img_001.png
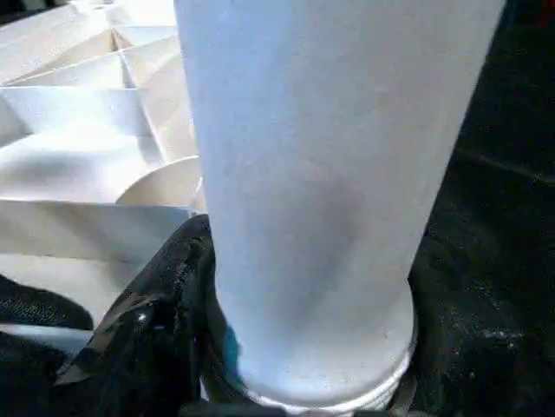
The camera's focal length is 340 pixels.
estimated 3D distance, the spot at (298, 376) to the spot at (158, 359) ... 3.0 cm.
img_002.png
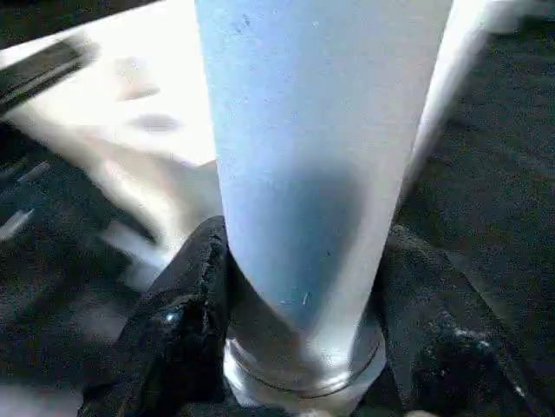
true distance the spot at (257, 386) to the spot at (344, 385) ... 2.4 cm.
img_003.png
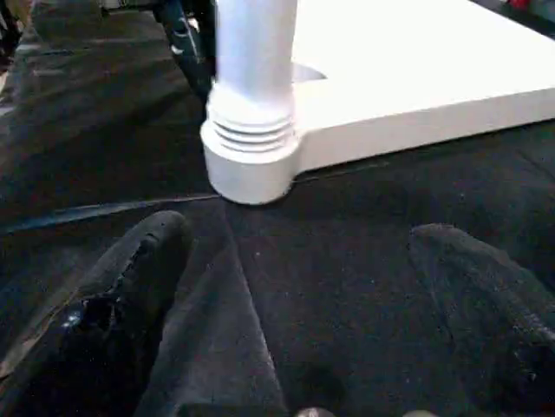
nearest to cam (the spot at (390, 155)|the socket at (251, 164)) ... The socket at (251, 164).
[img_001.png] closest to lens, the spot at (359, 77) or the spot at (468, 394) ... The spot at (359, 77).
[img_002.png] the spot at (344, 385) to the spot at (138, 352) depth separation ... 3.4 cm.
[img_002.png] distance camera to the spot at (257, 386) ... 9.7 cm.
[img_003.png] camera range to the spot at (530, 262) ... 19.7 cm.
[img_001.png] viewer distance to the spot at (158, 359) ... 6.6 cm.
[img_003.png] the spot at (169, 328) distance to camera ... 16.3 cm.
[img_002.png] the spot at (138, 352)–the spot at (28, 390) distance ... 13.3 cm.
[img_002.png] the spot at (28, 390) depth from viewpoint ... 14.7 cm.
